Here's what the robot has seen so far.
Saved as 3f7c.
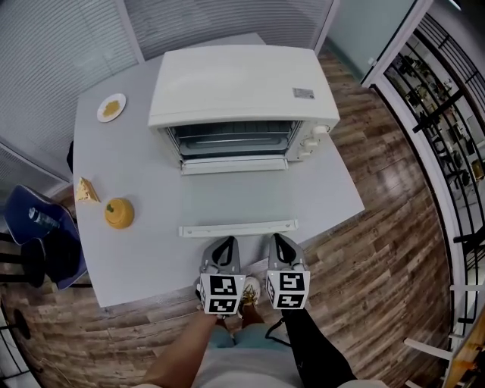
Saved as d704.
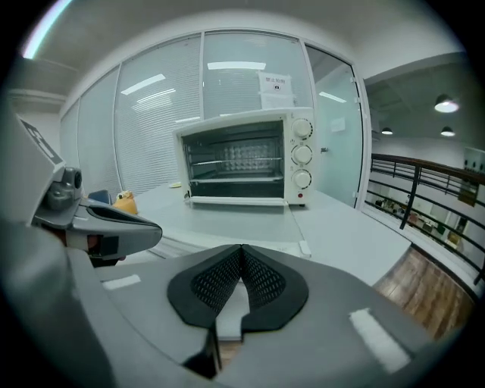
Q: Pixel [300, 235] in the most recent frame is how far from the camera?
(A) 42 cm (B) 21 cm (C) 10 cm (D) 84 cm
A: B
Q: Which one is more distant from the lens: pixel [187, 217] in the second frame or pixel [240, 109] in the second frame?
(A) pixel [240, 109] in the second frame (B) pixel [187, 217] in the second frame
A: A
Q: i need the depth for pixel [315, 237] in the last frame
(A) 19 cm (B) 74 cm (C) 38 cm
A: A
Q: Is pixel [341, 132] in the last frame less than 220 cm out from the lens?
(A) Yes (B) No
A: A
